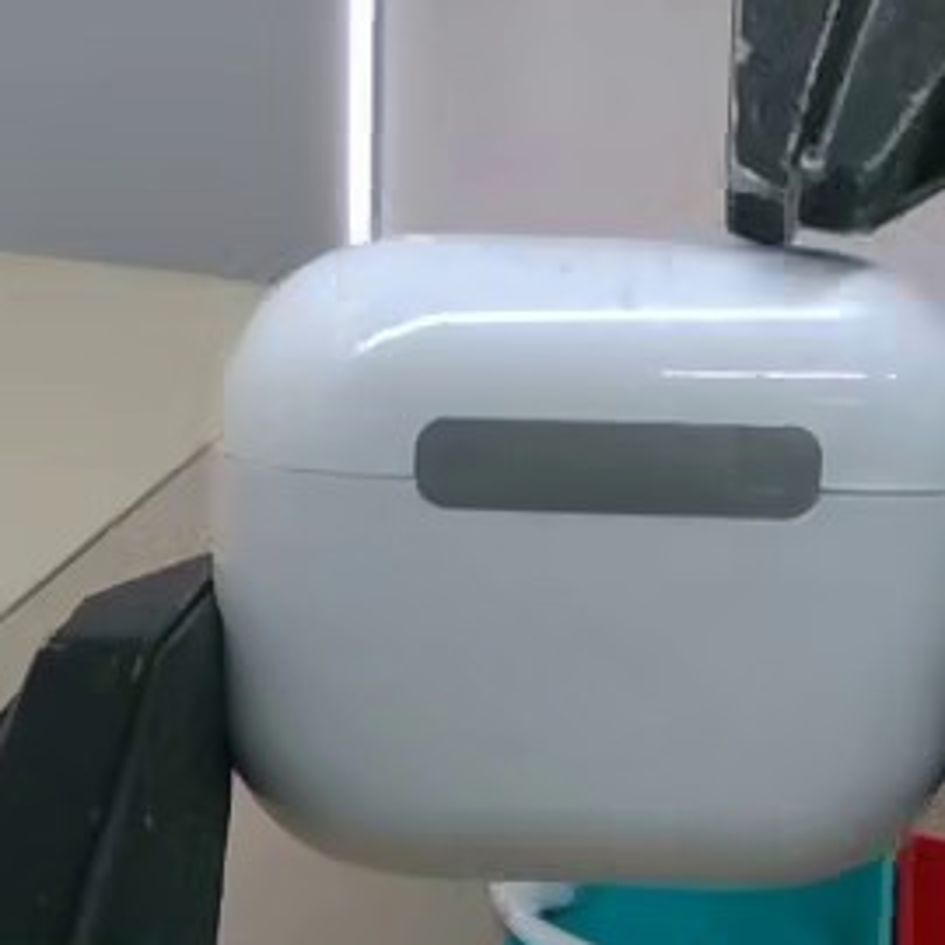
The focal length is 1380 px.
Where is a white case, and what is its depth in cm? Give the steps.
Pixel: (568, 621)
Opposite edges: (589, 880), (609, 243)
Size in pixels = √((609 - 589)² + (880 - 243)²) = 637 px
True size ≈ 4.2 cm
Depth = focal length · true size / size in pixels = 1380 · 4.2 / 637 = 9.1 cm
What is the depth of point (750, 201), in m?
0.084
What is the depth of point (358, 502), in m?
0.084
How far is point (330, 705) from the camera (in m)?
0.088
